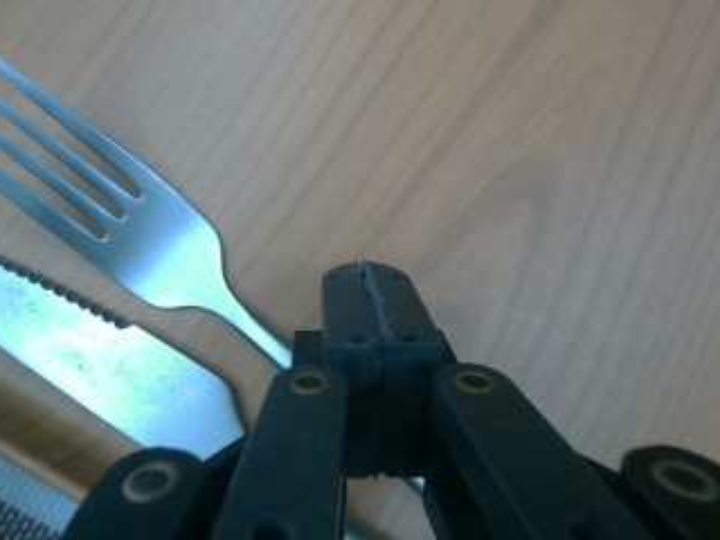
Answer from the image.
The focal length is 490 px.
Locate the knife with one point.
column 37, row 327
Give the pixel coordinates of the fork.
column 124, row 212
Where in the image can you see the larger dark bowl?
No larger dark bowl in view
